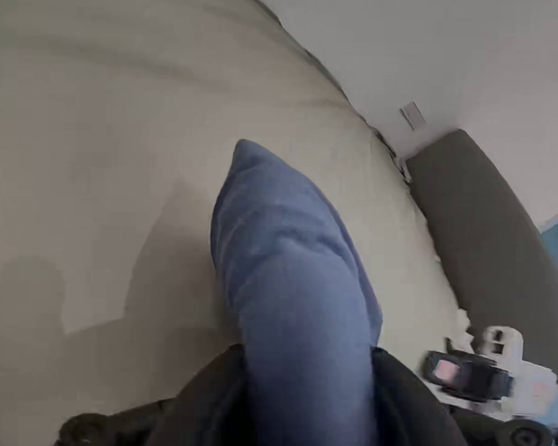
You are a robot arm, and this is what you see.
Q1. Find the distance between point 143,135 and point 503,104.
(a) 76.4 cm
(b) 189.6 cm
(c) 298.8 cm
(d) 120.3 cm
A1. b

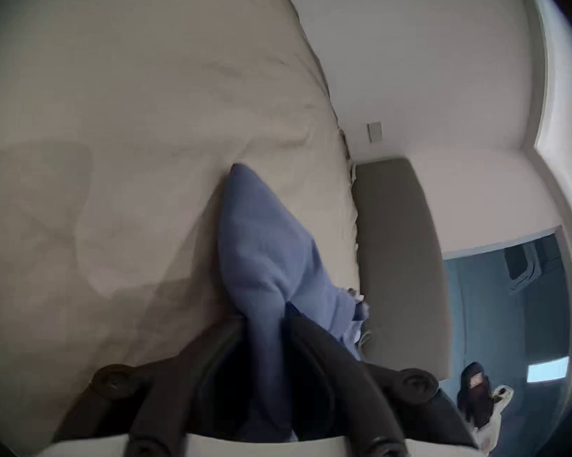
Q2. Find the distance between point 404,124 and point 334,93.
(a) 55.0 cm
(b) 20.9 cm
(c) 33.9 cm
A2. a

